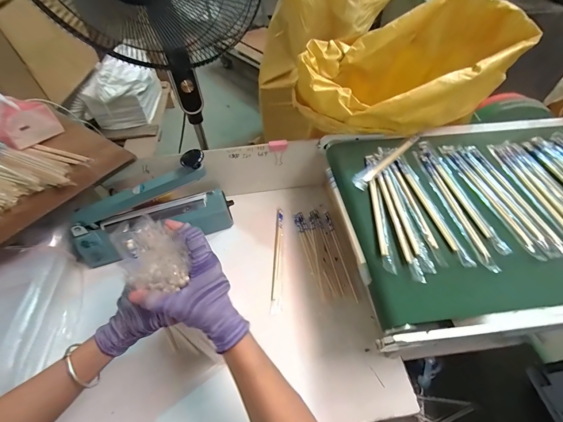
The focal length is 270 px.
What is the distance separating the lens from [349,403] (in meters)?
0.432

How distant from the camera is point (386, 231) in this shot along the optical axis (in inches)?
17.27

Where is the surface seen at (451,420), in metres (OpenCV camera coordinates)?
(0.482, 0.593, 0.777)

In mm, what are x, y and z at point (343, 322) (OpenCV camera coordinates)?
(114, 208, 510)

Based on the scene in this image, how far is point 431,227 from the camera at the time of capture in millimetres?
447

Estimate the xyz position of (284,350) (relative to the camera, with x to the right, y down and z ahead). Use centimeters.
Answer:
(0.5, 24.7, 48.4)

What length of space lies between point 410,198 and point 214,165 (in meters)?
0.420

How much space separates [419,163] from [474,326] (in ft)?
1.007

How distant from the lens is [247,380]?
298mm

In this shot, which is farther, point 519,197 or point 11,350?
point 519,197

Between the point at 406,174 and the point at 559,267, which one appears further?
the point at 406,174

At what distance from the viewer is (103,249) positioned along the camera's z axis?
558 mm

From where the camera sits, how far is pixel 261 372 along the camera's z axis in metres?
0.304

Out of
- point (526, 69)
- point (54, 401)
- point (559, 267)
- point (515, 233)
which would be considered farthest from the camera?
point (526, 69)

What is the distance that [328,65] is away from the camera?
2.186 ft

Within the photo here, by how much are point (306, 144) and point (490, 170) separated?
36.8 centimetres

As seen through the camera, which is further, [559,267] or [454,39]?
[454,39]

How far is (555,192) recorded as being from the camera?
49.2cm

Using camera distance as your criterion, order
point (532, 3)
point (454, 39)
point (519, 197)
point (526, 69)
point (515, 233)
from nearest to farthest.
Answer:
point (515, 233) < point (519, 197) < point (454, 39) < point (532, 3) < point (526, 69)

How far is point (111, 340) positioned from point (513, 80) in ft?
6.192

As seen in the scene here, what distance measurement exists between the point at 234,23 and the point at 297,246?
1.522 ft

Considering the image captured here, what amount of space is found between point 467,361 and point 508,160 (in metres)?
0.624

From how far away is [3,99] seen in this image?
0.541m
